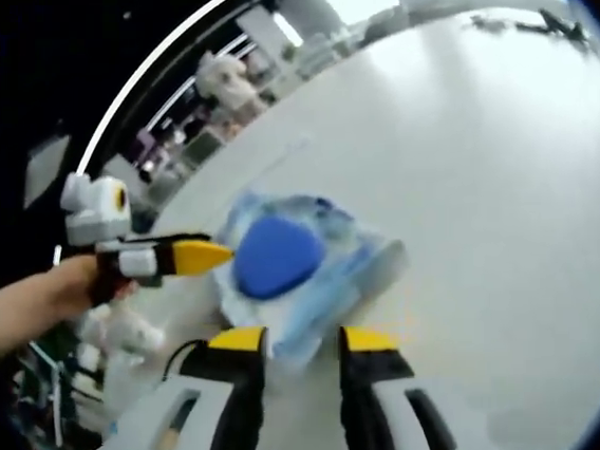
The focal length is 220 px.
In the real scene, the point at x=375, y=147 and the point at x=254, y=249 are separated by 16.3cm, point to point.
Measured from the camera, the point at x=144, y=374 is 21.9cm away.
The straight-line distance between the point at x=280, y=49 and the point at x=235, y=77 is 320.7cm.
